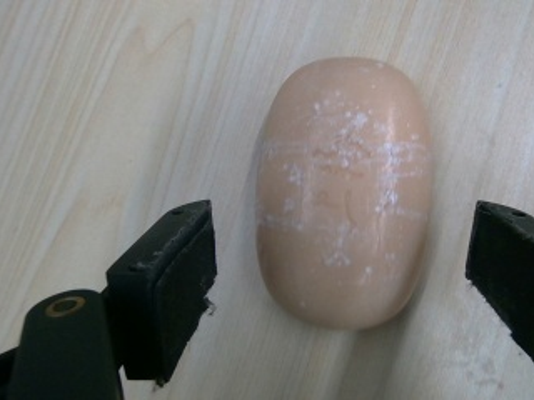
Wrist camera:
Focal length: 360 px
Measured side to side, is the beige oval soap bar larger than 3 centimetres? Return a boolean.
true
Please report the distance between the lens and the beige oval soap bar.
Looks like 11.2 centimetres.
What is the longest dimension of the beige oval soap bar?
About 8.9 centimetres.
